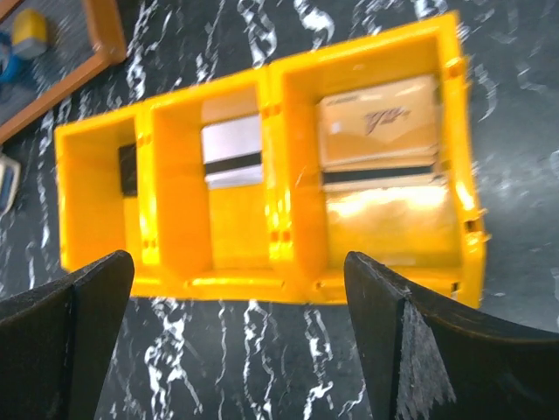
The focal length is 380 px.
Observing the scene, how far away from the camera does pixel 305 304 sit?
339 millimetres

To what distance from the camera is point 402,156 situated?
0.297m

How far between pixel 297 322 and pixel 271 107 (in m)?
0.190

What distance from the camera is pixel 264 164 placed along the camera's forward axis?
27.0 cm

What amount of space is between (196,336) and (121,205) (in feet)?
0.562

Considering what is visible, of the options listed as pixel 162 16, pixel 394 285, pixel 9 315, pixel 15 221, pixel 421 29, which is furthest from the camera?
pixel 15 221

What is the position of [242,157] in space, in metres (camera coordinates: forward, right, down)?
(0.355, -0.035, -0.049)

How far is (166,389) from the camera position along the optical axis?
406 millimetres

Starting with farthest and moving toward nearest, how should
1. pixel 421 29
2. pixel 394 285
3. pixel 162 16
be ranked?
pixel 162 16 > pixel 421 29 > pixel 394 285

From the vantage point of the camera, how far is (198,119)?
34.6 cm

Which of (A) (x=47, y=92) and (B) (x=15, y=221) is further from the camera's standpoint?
(B) (x=15, y=221)

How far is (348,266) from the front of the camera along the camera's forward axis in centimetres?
14.4

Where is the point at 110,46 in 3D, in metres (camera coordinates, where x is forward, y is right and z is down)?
(0.410, -0.188, -0.181)

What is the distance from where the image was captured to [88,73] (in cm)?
42.9

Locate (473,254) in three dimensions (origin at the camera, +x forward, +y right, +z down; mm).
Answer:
(224, 112, 25)

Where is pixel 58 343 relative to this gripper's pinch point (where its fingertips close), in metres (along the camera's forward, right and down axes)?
(-0.059, -0.037, 0.014)

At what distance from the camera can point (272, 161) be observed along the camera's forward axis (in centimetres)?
26.7

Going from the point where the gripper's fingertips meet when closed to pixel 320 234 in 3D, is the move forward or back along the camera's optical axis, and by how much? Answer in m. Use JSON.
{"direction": "forward", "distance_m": 0.164}

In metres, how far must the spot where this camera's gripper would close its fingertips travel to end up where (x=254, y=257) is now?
0.210

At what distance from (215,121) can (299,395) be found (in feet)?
0.862

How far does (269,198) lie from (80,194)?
0.234 metres

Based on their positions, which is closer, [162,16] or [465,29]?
[465,29]

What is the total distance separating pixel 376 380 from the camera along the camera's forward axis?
0.374 ft

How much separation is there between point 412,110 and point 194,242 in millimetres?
218

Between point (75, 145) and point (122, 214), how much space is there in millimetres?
92

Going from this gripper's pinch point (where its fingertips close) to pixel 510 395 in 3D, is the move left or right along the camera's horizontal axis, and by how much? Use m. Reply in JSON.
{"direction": "right", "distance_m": 0.053}
